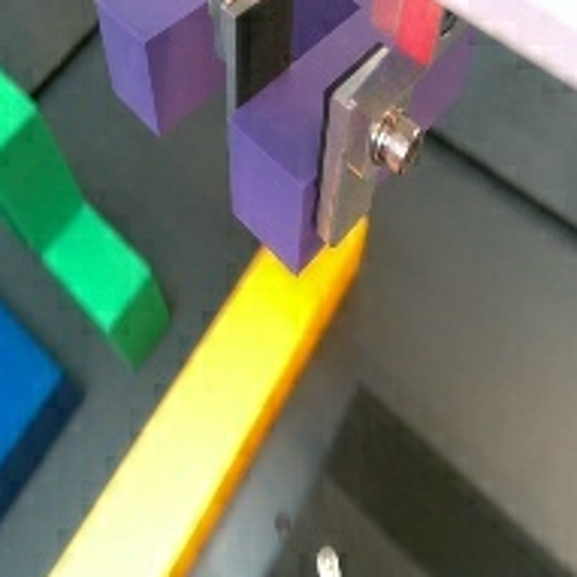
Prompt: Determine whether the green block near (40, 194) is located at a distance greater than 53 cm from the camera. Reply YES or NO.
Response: NO

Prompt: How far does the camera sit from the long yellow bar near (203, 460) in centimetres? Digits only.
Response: 20.7

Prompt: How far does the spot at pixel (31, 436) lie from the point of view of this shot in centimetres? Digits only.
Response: 22.6

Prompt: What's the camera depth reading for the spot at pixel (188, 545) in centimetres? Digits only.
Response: 20.5

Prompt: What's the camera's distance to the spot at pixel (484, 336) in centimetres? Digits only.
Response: 26.8

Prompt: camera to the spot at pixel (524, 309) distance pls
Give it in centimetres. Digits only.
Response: 27.4

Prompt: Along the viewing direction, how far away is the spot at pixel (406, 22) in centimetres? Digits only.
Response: 10.4

